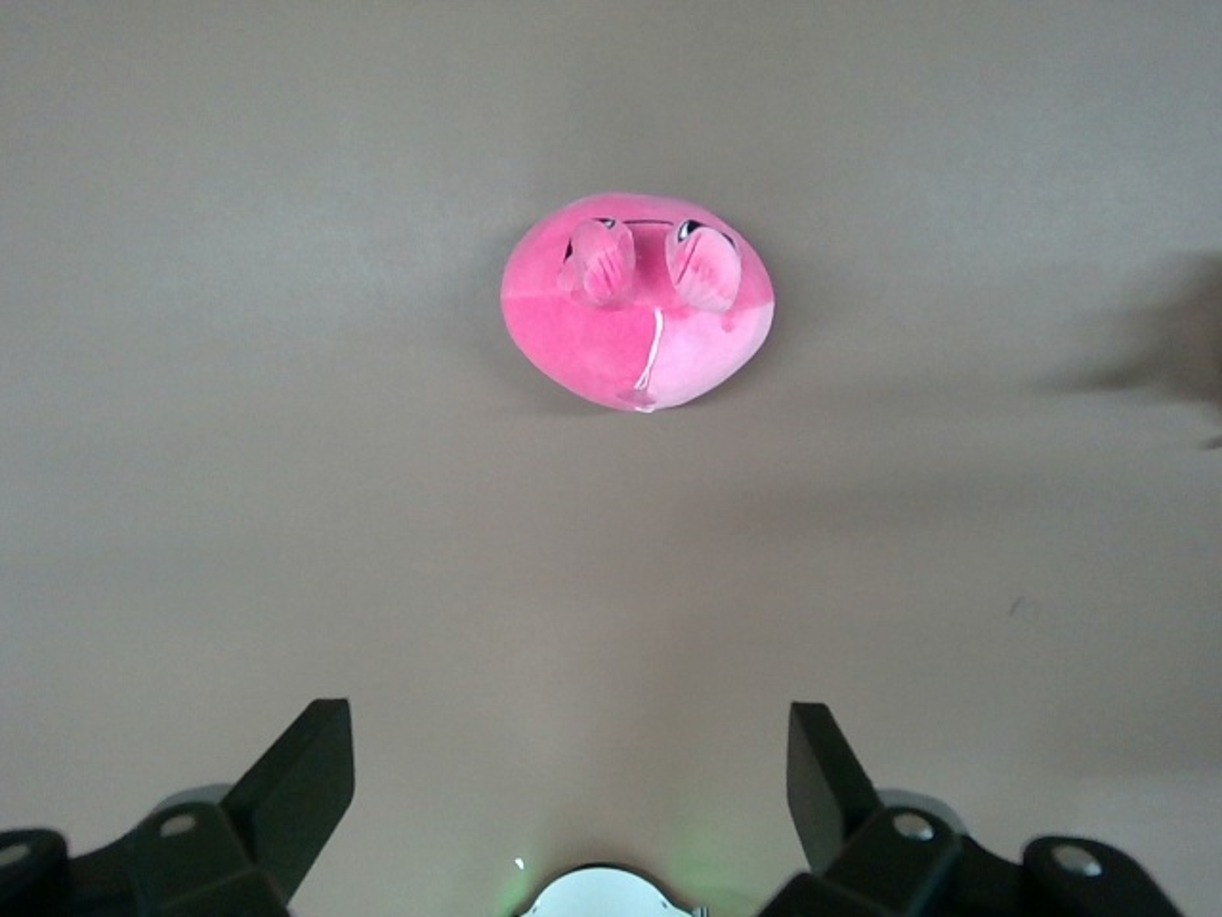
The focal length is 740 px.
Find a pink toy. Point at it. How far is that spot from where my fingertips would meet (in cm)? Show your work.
Where the fingertips would meet: pixel (570, 746), depth ≈ 16.4 cm
Pink toy: pixel (634, 295), depth ≈ 46.1 cm
Ahead = object depth - fingertip depth = 46.1 - 16.4 = 29.7 cm
Right of the fingertips ≈ 2.1 cm
Down from the fingertips ≈ -16.9 cm
Straight-line distance = √(ahead² + right² + down²) = √(29.7² + 2.1² + (-16.9)²) = 34.2 cm
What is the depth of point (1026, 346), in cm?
59.7
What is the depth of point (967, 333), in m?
0.595
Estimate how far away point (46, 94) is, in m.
0.569
